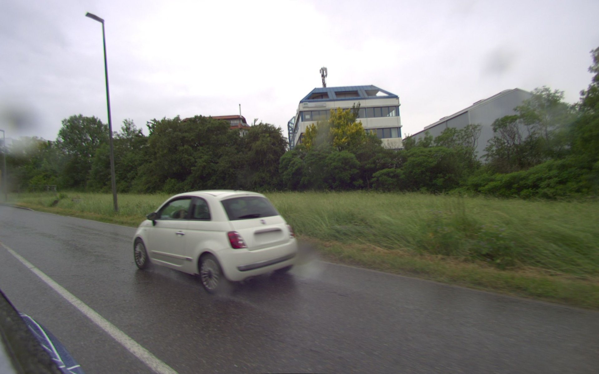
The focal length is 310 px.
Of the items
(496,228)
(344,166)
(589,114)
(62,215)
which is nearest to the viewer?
(496,228)

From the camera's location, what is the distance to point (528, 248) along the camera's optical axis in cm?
507

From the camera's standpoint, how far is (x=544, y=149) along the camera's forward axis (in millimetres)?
27756

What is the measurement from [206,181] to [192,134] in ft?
20.4

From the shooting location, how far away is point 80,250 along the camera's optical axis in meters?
8.34

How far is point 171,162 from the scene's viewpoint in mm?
37007

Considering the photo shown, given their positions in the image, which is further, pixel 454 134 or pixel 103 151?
pixel 103 151

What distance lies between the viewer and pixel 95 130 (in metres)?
59.0

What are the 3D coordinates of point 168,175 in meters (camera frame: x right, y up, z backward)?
(-16.27, 1.28, -40.01)

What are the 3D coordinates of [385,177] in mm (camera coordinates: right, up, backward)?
(7987, 701, -27441)

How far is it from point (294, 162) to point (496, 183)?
57.4 ft

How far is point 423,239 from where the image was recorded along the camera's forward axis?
6.16m

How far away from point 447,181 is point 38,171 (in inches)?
3088

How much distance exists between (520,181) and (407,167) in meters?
8.58

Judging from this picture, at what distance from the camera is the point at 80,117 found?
58.9m

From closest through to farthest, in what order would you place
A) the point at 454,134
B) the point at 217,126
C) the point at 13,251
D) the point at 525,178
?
1. the point at 13,251
2. the point at 525,178
3. the point at 454,134
4. the point at 217,126

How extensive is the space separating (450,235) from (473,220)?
1.25 metres

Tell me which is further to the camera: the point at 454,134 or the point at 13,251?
the point at 454,134

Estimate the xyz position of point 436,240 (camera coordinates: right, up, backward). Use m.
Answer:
(2.68, -1.01, -5.86)

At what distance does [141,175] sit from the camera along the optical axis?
3871 cm

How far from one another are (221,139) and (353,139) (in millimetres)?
15494

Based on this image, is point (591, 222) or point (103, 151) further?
point (103, 151)

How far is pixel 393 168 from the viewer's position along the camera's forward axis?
1317 inches
